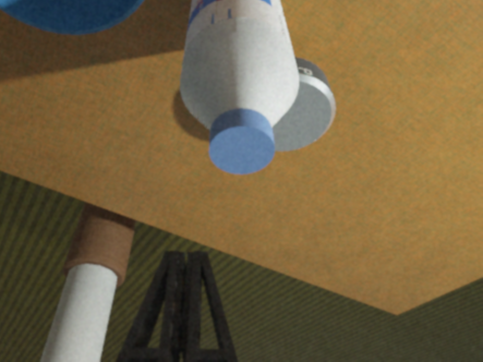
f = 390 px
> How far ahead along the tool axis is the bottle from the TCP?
10 centimeters
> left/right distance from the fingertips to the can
Right 9 centimeters
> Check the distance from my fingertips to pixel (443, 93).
33 centimeters
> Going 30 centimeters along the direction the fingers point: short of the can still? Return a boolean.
False
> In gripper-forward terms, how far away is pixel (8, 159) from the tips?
24 centimeters
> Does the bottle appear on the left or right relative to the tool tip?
Right
